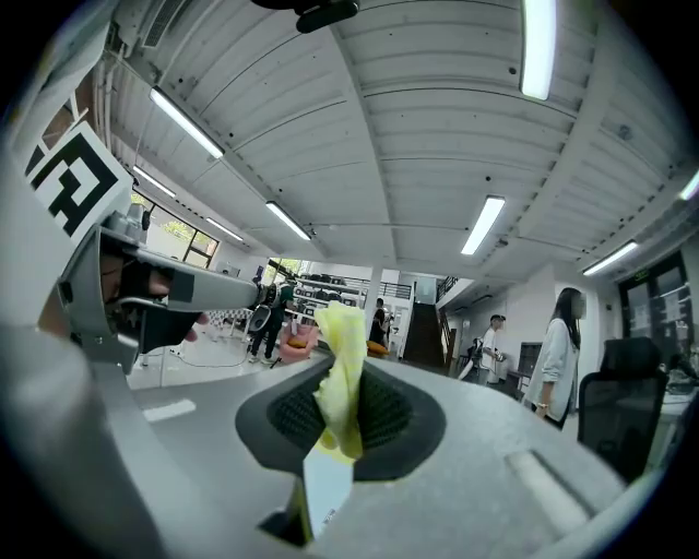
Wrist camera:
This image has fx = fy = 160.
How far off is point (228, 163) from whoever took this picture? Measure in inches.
69.6
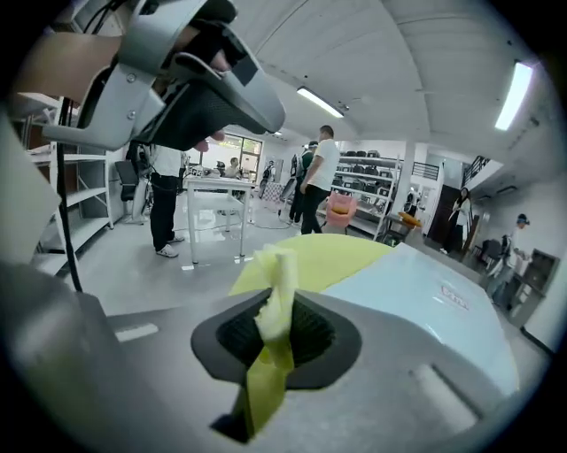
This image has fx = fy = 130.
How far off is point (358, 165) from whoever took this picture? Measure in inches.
130.7
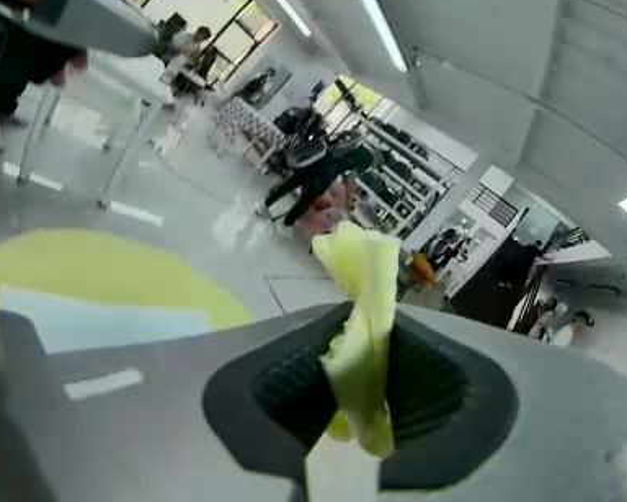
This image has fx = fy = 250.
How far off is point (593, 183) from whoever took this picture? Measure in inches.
63.1
